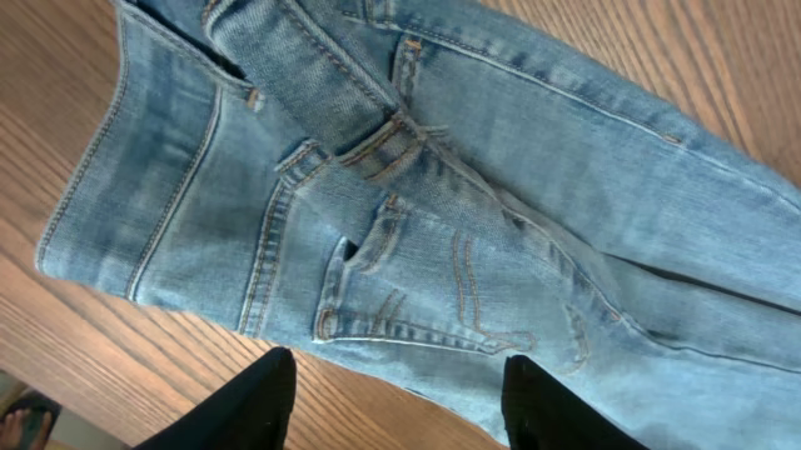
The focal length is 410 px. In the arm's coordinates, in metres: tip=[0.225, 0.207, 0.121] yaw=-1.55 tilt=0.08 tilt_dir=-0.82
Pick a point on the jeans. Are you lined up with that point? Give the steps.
Jeans: pixel (379, 183)
Going straight down, the gripper lands at: (386, 211)
Offset right in the picture ≈ -0.003 m
Offset up in the picture ≈ 0.013 m
Picture right, in the arm's axes = (cos(yaw), sin(yaw)) = (cos(-1.55), sin(-1.55)) = (0.021, -1.000)
Picture up, in the arm's axes = (-sin(yaw), cos(yaw)) = (1.000, 0.021)
Move = offset right × picture right + offset up × picture up = -0.003 × (0.021, -1.000) + 0.013 × (1.000, 0.021) = (0.013, 0.003) m
Target = tip + move = (0.225, 0.207) + (0.013, 0.003) = (0.238, 0.210) m
Distance to move = √(0.013² + 0.003²) = 0.013 m
Lined up (within 0.02 m)? 0.013 < 0.02, so yes
